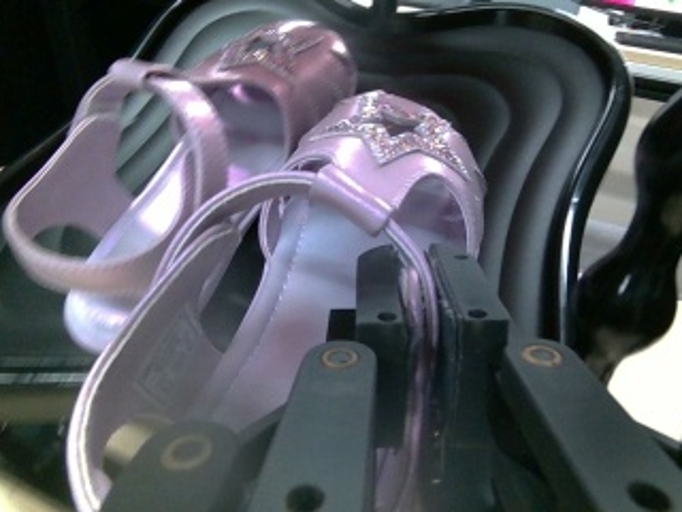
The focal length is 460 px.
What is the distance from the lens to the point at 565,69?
9.34 inches

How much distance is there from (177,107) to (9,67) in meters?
1.466

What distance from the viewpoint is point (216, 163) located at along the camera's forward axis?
0.158 meters

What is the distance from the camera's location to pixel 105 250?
0.195m

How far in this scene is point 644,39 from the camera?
1237 mm

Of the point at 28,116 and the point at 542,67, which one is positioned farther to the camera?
the point at 28,116

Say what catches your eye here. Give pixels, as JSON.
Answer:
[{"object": "twin", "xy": [184, 129]}]

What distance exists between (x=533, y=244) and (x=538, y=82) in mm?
104

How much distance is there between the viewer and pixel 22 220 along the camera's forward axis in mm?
153

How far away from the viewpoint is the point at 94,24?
1.383 meters

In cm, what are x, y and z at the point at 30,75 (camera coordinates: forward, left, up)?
(133.8, 86.0, 50.2)

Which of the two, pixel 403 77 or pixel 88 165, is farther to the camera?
pixel 403 77

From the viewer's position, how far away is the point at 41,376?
171 mm

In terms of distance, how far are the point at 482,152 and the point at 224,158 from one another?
0.433ft

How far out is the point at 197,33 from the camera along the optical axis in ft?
0.982

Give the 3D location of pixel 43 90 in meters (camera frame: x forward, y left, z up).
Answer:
(1.382, 0.853, 0.476)

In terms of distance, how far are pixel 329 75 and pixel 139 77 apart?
0.280 feet

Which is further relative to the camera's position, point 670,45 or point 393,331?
point 670,45
